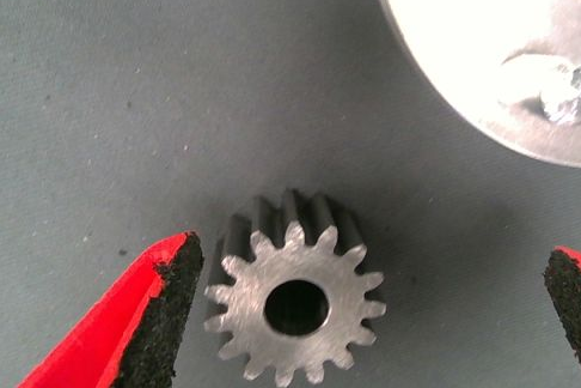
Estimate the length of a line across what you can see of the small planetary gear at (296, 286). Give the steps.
Physical size ≈ 3.9 cm
Endpoints: (210, 331), (365, 250)
Size in the image = √((365 − 210)² + (331 − 250)²) = 175 px
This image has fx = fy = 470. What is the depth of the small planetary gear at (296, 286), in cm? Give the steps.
Distance from the camera = focal length × physical size / size in the image = 470 × 3.9 / 175 = 10.5 cm
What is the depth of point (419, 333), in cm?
13.7
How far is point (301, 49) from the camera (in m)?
0.115
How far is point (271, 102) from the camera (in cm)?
11.7
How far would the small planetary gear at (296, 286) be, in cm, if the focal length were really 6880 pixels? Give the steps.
Distance from the camera = focal length × physical size / size in the image = 6880 × 3.9 / 175 = 153.3 cm
